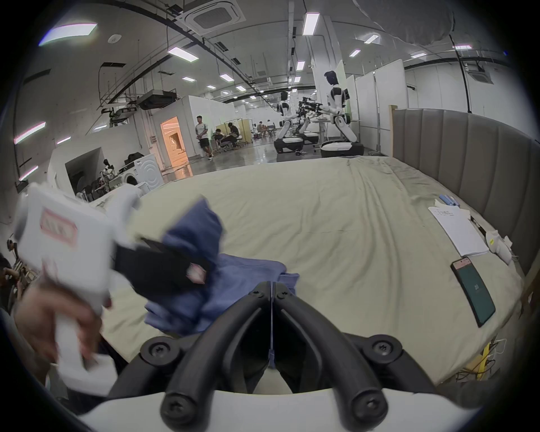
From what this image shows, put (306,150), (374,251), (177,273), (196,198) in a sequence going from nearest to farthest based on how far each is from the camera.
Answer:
1. (177,273)
2. (374,251)
3. (196,198)
4. (306,150)

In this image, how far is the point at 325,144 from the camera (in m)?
2.463

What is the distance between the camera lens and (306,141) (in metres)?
4.561

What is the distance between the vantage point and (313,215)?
1.388ft

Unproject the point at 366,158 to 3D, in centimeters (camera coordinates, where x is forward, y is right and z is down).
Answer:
(87.0, 62.1, -37.0)

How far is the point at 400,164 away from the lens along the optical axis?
0.699 m

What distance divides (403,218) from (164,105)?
8963mm

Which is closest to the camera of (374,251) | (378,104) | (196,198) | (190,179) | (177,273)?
(177,273)

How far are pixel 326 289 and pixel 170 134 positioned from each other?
29.376ft

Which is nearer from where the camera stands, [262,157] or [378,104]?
[378,104]

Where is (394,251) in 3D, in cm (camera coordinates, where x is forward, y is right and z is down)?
(26.0, 25.5, 7.2)

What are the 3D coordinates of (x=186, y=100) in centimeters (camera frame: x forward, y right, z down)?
(536.3, -375.0, -522.9)

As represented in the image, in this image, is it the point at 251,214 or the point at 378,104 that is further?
the point at 378,104

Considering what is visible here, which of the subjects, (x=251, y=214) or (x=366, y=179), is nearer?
(x=251, y=214)

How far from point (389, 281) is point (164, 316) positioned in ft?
1.175

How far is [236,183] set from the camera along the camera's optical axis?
78.5 centimetres

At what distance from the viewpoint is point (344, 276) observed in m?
0.247

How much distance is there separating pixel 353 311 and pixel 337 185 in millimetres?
474

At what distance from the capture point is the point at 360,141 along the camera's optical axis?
11.567 feet

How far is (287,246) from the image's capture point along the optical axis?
0.336m

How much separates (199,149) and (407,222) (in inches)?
313.76

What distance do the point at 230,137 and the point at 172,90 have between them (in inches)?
155.41

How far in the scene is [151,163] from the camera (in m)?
2.349
